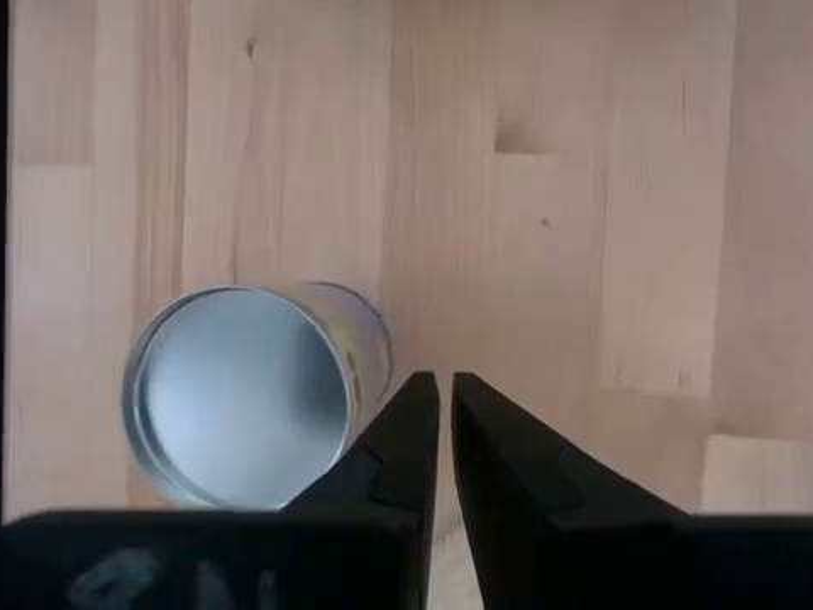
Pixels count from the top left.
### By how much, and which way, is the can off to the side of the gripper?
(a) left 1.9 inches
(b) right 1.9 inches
(a) left 1.9 inches

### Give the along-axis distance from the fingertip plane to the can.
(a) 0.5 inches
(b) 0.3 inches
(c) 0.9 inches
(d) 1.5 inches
(d) 1.5 inches

